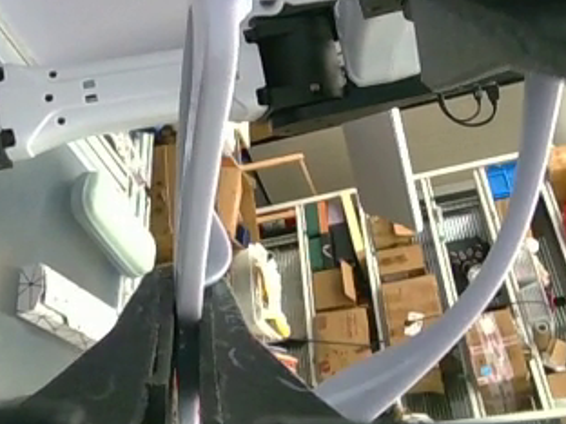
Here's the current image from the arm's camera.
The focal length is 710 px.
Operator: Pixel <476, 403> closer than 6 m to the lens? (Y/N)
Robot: Y
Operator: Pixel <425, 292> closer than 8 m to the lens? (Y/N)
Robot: Y
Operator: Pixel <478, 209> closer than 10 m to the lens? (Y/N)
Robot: Y
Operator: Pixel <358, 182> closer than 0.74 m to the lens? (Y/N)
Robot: N
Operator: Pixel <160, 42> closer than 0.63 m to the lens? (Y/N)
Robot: N
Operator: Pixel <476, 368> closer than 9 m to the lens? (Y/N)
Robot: Y
